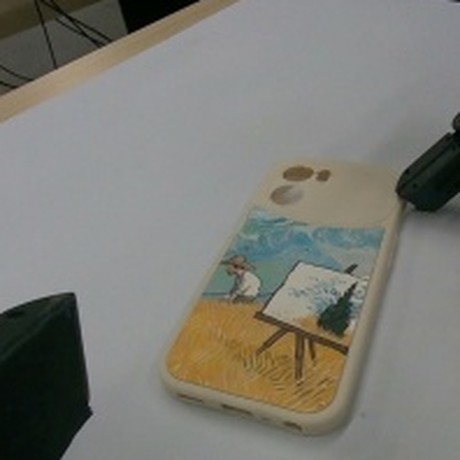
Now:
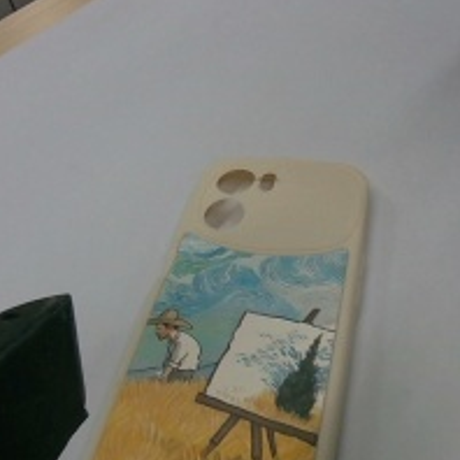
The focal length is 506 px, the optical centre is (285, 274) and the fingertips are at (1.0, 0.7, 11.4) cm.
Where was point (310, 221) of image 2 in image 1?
[354, 205]
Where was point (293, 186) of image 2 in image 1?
[344, 180]
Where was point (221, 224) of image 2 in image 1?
[284, 202]
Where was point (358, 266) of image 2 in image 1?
[392, 239]
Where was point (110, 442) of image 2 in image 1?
[185, 339]
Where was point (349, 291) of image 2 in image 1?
[383, 255]
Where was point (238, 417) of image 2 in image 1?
[286, 330]
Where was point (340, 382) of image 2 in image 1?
[370, 314]
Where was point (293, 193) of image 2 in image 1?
[344, 185]
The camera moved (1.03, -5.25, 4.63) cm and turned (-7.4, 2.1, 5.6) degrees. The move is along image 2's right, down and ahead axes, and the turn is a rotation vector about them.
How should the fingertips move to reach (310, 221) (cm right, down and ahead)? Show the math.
Match in image 1: (354, 205)
Lens distortion: small
Without the rotation = (354, 205) rotated by (7.4, -2.1, -5.6) degrees = (326, 132)
Parallax in y = 132 - 221 = -89 px
Pixels from centre = 132 - 274 = -142 px
Depth = (focal length * move down - pixels from centre * move ahead) / parallax = (506 * (-5.25) - (-142) * 4.63) / (-89) = (-2656.5 - (-657.46)) / (-89) = -1999.04 / (-89) = 22.5 cm
Right of the camera = (x - centre x) * depth / focal length = (310 - 285) * 22.5 / 506 = 1.1 cm
Down from the camera = (y - centre y) * depth / focal length = (221 - 274) * 22.5 / 506 = -2.4 cm
Offset = (right, down, depth) - fingertips = (1.1, -2.4, 22.5) - (1.0, 0.7, 11.4) = (0.1, -3.1, 11.1) cm
Between the fingers? no
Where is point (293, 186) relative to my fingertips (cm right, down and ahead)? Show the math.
Match in image 1: (344, 180)
Lens distortion: small
Without the rotation = (344, 180) rotated by (7.4, -2.1, -5.6) degrees = (314, 106)
Parallax in y = 106 - 186 = -80 px
Pixels from centre = 106 - 274 = -168 px
Depth = (focal length * move down - pixels from centre * move ahead) / parallax = (506 * (-5.25) - (-168) * 4.63) / (-80) = (-2656.5 - (-777.84)) / (-80) = -1878.66 / (-80) = 23.5 cm
Right of the camera = (x - centre x) * depth / focal length = (293 - 285) * 23.5 / 506 = 0.4 cm
Down from the camera = (y - centre y) * depth / focal length = (186 - 274) * 23.5 / 506 = -4.1 cm
Offset = (right, down, depth) - fingertips = (0.4, -4.1, 23.5) - (1.0, 0.7, 11.4) = (-0.6, -4.8, 12.1) cm
Between the fingers? no
